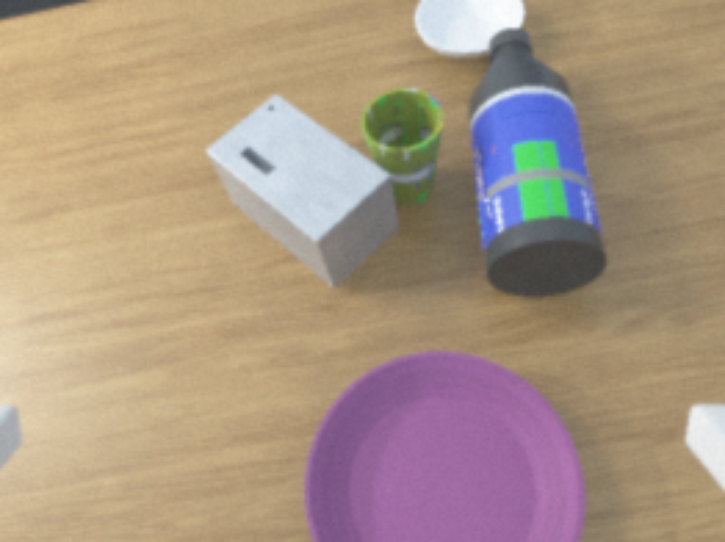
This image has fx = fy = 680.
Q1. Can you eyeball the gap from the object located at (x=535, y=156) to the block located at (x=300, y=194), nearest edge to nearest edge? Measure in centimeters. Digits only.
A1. 5

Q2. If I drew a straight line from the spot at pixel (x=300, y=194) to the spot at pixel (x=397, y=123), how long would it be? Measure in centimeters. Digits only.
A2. 9

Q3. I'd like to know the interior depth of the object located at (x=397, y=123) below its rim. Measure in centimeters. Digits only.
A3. 7

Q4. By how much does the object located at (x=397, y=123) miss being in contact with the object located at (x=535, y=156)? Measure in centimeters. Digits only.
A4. 2

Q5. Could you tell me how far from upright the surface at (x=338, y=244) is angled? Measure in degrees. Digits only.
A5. 1

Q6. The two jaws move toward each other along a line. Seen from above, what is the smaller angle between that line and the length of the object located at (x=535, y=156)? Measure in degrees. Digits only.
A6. 90

